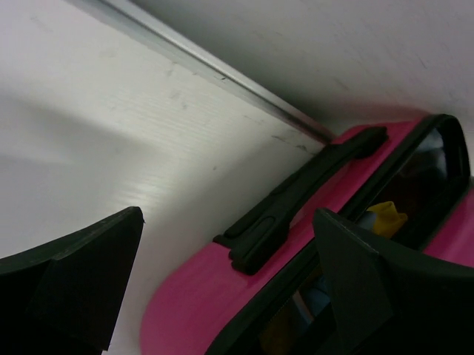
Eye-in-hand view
1. For the black side handle at (267, 233), what's the left/right correction for the gripper?
[1] left 1.0 in
[2] right 1.0 in
2
2. how far r the fingers from the yellow cloth at (389, 221)
[1] 7.4 in
[2] 13.2 in
1
